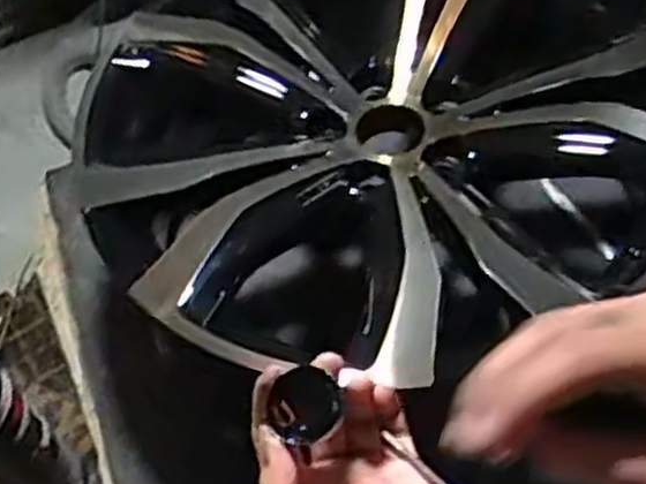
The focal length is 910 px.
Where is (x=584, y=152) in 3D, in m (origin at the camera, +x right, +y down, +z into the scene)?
(0.213, -0.073, 0.736)

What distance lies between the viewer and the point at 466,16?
2.685 ft

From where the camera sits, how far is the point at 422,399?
0.611 meters

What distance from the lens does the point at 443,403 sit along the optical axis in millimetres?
607

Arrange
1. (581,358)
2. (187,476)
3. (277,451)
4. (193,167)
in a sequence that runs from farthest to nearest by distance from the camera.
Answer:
(187,476) → (193,167) → (277,451) → (581,358)

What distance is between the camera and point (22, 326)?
3.120 ft

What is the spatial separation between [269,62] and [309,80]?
0.041 metres

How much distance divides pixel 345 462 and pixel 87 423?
0.471 m

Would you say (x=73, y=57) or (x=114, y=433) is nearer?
(x=114, y=433)

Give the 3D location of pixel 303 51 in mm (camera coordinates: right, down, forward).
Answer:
(-17, -176, 835)

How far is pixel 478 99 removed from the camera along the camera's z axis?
76.8 cm

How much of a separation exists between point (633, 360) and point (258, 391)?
217 mm

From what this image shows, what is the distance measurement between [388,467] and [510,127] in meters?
0.368

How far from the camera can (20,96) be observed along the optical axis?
1394mm

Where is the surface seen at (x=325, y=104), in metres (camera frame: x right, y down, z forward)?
(0.003, -0.122, 0.803)

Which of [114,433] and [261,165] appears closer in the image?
[261,165]

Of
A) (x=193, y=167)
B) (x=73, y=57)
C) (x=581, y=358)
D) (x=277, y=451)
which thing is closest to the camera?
(x=581, y=358)

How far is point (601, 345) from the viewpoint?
11.61 inches

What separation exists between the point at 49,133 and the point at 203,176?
0.693 meters

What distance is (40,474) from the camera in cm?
75.1

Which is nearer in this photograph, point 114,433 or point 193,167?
point 193,167

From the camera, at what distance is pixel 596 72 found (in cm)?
76.0

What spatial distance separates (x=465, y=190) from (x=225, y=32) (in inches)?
10.47
